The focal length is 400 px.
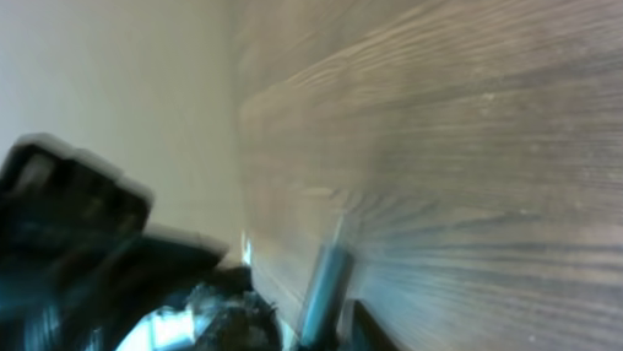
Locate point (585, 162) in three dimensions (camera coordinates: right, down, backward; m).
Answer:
(0.151, -0.007, -0.220)

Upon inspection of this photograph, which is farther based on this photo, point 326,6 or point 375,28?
point 326,6

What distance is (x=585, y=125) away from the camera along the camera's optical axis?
0.219m

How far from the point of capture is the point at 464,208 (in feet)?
1.005

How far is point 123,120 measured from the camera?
0.836 metres

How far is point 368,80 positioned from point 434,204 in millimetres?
150

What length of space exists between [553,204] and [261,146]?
59.7 centimetres

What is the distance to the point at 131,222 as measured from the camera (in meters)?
0.198

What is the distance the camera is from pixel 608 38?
20.4 cm

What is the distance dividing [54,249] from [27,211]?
0.021 meters

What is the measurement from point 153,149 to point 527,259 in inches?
30.74

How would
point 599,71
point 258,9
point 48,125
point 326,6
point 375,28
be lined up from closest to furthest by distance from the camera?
point 599,71 → point 375,28 → point 326,6 → point 258,9 → point 48,125

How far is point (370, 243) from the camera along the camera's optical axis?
17.12 inches

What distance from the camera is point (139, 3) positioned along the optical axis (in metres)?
0.843

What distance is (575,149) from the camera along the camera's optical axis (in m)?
0.225

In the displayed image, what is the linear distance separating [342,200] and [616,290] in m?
0.302

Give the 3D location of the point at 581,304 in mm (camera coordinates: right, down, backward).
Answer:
(155, 74, -229)

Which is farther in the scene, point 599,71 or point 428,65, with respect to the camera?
point 428,65

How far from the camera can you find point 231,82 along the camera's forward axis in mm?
929

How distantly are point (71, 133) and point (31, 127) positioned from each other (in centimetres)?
7.1

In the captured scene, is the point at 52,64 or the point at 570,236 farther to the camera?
the point at 52,64

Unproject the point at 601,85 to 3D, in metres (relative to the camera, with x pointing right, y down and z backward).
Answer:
(0.152, -0.047, -0.209)

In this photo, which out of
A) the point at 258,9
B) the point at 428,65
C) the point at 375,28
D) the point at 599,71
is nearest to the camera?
the point at 599,71
